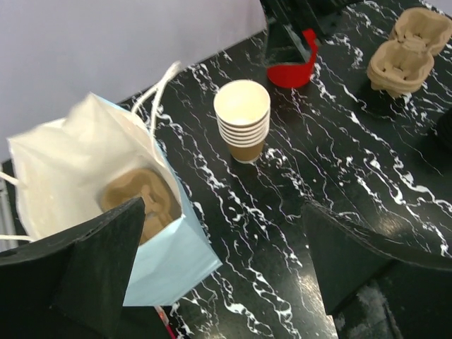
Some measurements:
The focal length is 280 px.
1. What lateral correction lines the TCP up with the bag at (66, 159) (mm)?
left 213 mm
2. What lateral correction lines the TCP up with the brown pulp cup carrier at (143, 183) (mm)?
left 148 mm
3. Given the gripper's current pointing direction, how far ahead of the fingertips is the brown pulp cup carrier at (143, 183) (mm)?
220 mm
